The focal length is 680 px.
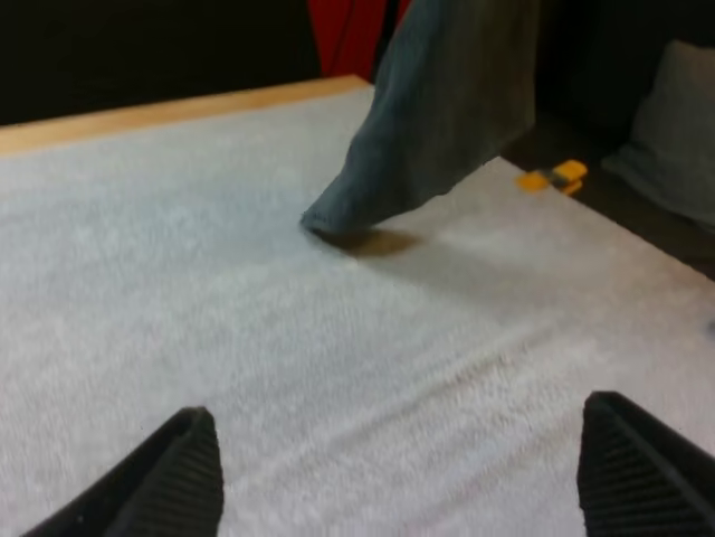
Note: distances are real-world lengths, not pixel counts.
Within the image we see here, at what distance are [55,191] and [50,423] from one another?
0.263 meters

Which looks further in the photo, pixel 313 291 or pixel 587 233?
pixel 587 233

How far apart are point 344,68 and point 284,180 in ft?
2.773

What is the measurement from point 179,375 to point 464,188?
39.3cm

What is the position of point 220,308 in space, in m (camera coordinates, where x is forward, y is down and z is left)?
(0.510, 0.021, 0.113)

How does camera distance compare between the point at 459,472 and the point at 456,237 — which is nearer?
the point at 459,472

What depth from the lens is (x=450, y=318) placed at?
54.8 centimetres

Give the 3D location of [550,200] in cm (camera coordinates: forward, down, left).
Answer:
(74.3, -8.7, -19.4)

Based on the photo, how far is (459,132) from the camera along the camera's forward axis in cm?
51.9

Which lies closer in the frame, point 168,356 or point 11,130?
point 168,356

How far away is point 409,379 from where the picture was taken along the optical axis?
0.484 metres

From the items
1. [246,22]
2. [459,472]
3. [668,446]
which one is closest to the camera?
[668,446]

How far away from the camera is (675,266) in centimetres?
67.4

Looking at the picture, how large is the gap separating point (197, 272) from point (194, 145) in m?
0.214

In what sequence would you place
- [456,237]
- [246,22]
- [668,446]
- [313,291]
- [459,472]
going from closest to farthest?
[668,446] → [459,472] → [313,291] → [456,237] → [246,22]

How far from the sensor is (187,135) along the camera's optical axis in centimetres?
71.8

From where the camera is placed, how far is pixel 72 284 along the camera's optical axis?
1.651 ft

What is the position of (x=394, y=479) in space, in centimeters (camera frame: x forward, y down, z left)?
(41.4, 12.1, -1.4)

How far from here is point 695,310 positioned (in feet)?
2.026

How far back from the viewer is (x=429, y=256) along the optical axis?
61.4 centimetres

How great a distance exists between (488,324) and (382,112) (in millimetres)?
188

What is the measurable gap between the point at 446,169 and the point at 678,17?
3.228 feet

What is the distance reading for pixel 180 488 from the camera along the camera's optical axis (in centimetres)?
9.0
